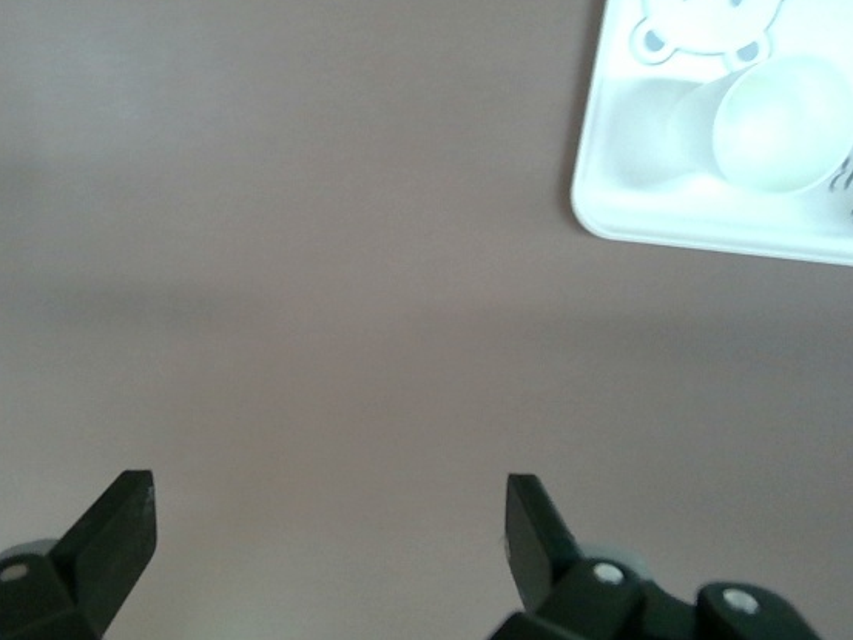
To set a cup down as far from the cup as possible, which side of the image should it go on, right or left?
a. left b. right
a. left
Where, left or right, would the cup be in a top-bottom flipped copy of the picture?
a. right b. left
a. right
